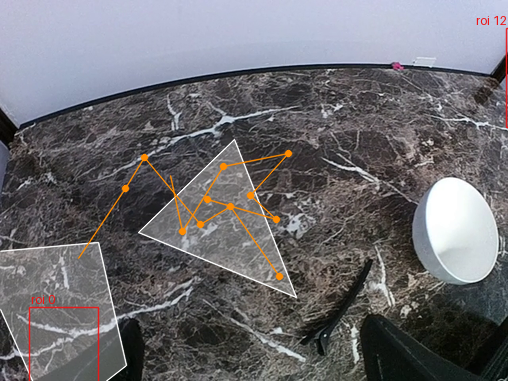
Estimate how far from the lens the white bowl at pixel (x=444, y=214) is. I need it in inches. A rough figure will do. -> 10 inches.
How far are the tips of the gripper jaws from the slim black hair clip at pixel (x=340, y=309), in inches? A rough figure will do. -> 7 inches.
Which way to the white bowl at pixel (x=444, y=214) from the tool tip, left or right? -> Right.
